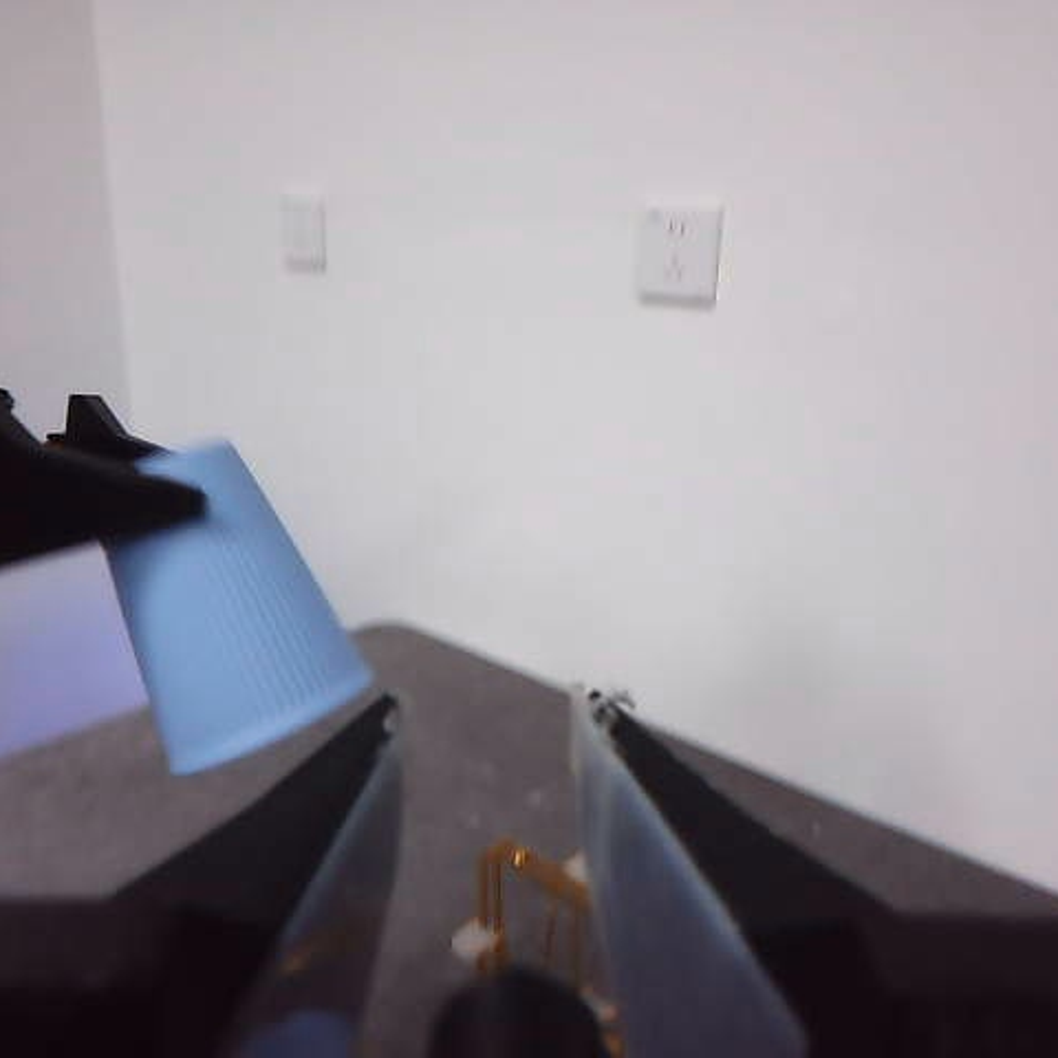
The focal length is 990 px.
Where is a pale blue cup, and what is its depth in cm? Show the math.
Position in the image: (245, 651)
Endpoints: (131, 639), (298, 555)
Span in pixels = √((298 - 131)² + (639 - 555)²) = 187 px
True span ≈ 6.0 cm
Distance = focal length × true span / span in pixels = 990 × 6.0 / 187 = 31.8 cm
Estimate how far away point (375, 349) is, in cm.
118.1
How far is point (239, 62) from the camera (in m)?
1.197
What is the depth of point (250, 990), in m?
0.070
